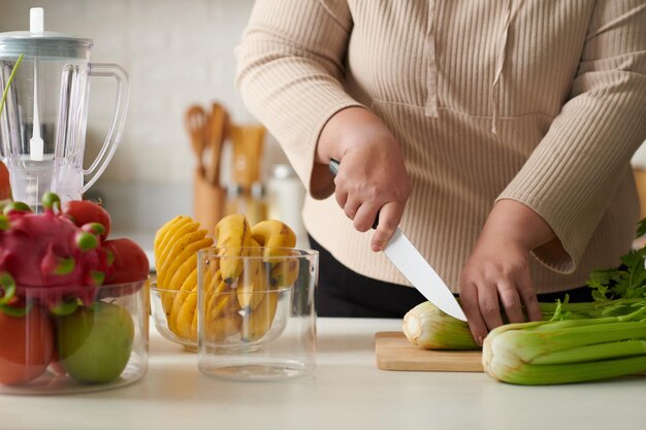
narrower than 0.1 metres, the yellow banana bunch near 224,275? True or false?
False
What's the straight distance from the green apple near 95,342 over to the glass cup near 256,312? (in m) A rough figure will do. Leave out the unit.
0.2
Does the green apple near 95,342 have a width larger than 0.2 metres? True or false?
False
How far from the fruit bowl near 220,317 is the kitchen utensil near 416,269? (in m) A rough figure will do. Leave out the unit.
0.3
is the glass cup near 256,312 thinner than 0.06 metres across
True or false?
False
Is the banana near 252,278 more than 0.04 metres wide, edge to edge? True or false?
False
